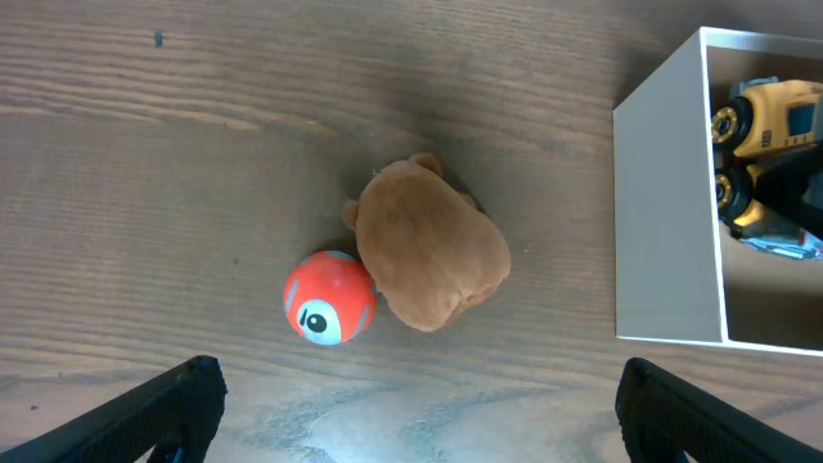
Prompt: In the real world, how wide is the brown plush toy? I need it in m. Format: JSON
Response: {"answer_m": 0.072}

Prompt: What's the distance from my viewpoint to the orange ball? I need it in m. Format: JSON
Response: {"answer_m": 0.246}

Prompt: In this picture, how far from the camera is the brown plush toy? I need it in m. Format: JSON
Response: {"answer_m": 0.226}

